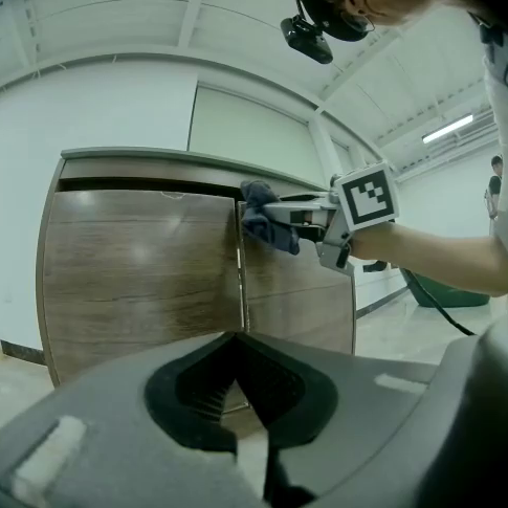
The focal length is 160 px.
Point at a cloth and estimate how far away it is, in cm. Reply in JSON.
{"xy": [284, 238], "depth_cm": 25.1}
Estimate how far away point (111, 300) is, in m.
0.210
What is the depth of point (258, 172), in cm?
33.6
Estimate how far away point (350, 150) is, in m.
1.957
